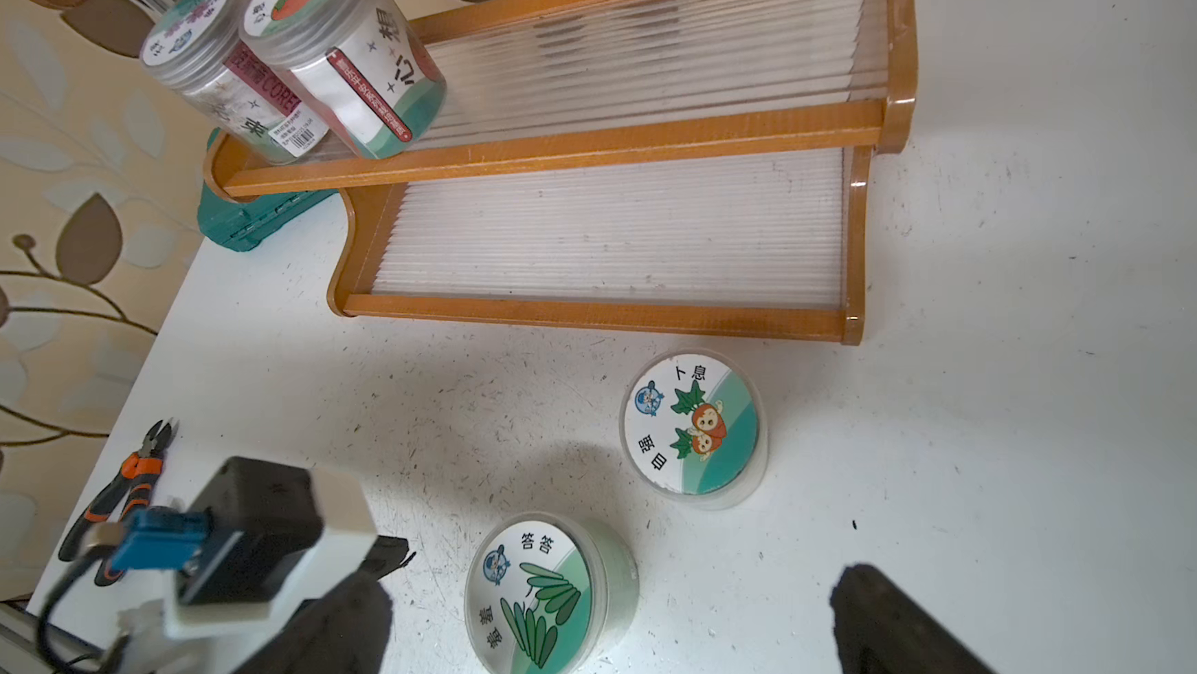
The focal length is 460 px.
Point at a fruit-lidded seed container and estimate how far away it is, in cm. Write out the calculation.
Position in the image: (326, 29)
Edge pixels: (304, 98), (396, 5)
Apparent size = sqrt((396 - 304)**2 + (98 - 5)**2) = 131 px
Physical size ~ 7.7 cm
Distance = focal length * physical size / apparent size = 460 * 7.7 / 131 = 27.0 cm
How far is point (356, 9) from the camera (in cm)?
25.9
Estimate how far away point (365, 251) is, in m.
0.51
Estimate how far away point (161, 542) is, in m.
0.13
